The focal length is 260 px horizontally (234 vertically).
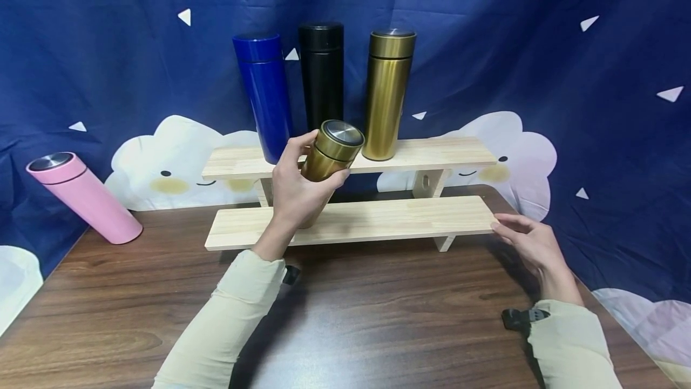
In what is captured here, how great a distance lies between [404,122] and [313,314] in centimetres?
43.4

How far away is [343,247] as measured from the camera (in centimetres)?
53.9

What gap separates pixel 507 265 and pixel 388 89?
441mm

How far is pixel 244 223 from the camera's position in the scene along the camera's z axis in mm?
519

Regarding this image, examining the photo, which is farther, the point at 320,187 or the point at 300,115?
the point at 300,115

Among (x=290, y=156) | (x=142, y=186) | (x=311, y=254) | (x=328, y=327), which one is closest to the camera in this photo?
(x=290, y=156)

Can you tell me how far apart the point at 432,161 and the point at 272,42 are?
1.124ft

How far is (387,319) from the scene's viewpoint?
17.10 inches

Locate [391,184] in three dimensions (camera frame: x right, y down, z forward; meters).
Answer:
(0.137, -0.027, 0.677)

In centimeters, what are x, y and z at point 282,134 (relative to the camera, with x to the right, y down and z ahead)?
(-10.1, -11.6, 45.7)

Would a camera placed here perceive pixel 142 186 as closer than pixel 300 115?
No

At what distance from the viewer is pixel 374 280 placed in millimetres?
488

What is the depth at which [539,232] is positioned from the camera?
430 mm

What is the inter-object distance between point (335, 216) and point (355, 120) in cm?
20.9

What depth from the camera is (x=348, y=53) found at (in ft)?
1.440

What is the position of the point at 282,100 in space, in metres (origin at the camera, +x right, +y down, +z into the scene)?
(-0.092, -0.167, 0.417)

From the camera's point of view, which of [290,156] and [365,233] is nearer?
[290,156]

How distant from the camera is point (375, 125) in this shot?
0.452 m

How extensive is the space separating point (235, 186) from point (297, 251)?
24.2 centimetres

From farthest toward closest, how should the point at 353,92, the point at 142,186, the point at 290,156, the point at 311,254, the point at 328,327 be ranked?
1. the point at 142,186
2. the point at 311,254
3. the point at 353,92
4. the point at 328,327
5. the point at 290,156

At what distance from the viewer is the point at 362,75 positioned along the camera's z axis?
451 millimetres

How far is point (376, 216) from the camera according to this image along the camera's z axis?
509mm

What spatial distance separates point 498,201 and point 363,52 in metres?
0.503
